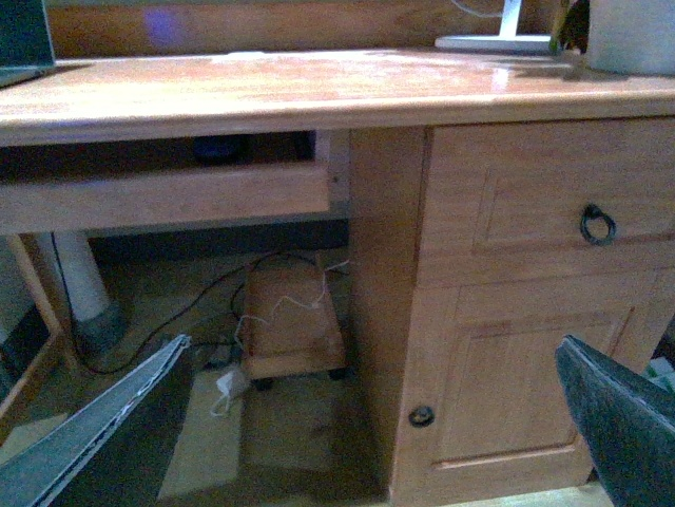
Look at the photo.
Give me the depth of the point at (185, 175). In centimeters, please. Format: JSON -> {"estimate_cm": 39.8}
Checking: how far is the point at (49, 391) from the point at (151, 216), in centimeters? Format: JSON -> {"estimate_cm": 95.1}
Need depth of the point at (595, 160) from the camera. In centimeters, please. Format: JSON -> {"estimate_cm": 45.0}
